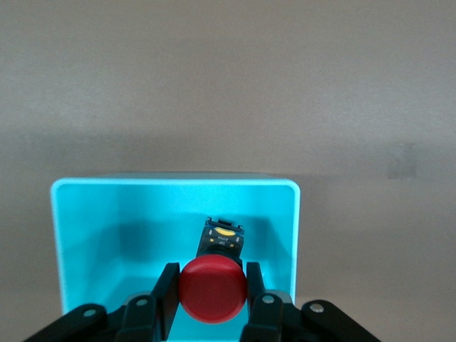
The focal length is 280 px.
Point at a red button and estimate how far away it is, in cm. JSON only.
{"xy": [212, 284], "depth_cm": 14.1}
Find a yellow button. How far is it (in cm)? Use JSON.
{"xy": [229, 233], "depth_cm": 17.5}
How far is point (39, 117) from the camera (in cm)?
21.9
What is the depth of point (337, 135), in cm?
22.4
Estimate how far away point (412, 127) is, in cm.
22.3
